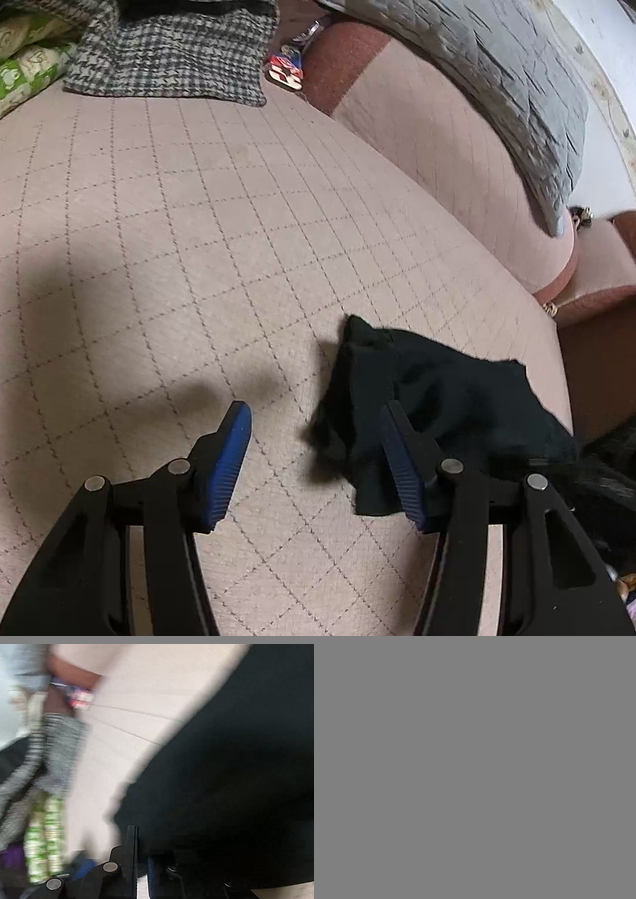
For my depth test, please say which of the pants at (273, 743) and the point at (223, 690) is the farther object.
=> the point at (223, 690)
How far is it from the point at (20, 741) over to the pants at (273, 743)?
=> approximately 0.659 meters
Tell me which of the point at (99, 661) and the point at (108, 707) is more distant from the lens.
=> the point at (99, 661)
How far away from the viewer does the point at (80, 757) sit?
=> approximately 0.448 meters
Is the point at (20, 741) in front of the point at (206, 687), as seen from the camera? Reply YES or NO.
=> NO
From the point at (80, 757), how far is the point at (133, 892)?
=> approximately 0.441 meters
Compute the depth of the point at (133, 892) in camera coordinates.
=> approximately 0.060 meters
